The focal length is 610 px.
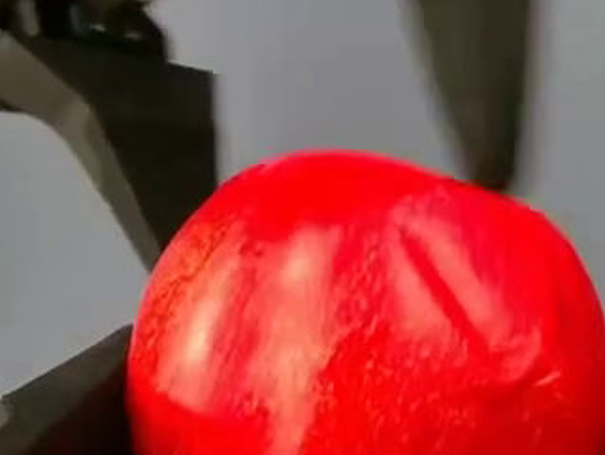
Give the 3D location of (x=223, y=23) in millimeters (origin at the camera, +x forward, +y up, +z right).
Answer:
(316, 104, -40)

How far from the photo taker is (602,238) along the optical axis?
0.214 meters

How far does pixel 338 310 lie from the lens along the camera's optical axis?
80 millimetres

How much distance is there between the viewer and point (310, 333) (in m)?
0.080

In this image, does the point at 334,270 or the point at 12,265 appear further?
the point at 12,265

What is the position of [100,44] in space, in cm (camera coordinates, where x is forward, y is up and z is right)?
(15.7, 4.6, -5.1)

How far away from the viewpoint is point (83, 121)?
154 millimetres

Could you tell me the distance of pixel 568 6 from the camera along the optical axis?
0.855 ft

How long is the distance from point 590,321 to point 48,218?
0.262 metres

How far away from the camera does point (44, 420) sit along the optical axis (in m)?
0.071

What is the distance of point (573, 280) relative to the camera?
3.43 inches

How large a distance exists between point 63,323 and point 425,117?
178mm

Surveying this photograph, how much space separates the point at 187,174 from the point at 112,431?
3.77 inches

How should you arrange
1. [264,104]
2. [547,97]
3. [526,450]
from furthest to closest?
[264,104] > [547,97] > [526,450]

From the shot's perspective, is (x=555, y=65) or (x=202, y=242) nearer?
(x=202, y=242)

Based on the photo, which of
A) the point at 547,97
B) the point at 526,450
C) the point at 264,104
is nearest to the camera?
the point at 526,450

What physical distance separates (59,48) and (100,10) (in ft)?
0.049

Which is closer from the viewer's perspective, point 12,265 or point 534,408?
point 534,408

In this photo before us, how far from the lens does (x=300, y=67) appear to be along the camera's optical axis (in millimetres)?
289

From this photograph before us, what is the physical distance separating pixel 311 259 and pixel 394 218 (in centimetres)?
1.3

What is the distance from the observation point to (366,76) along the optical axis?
275mm

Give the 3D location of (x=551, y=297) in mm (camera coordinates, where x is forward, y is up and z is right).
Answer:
(83, -10, 34)

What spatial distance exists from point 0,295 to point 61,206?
0.161ft
